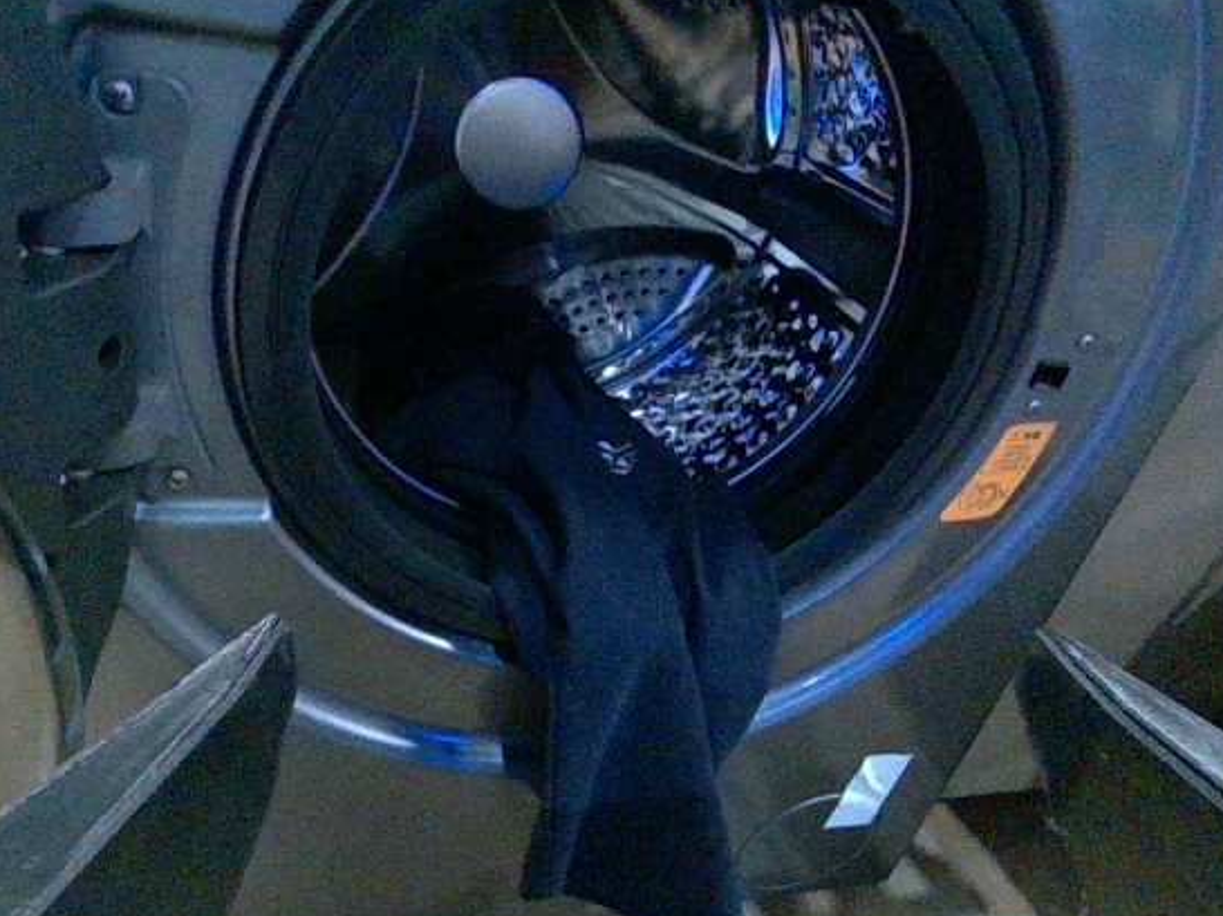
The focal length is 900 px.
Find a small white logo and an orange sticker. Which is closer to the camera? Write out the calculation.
Small white logo: pixel (619, 458), depth ≈ 53.2 cm
Orange sticker: pixel (1022, 446), depth ≈ 45.5 cm
Comparison: 45.5 < 53.2
Closer: orange sticker
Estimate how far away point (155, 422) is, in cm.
33.1
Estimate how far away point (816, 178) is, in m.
0.748
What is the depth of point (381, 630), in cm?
43.2
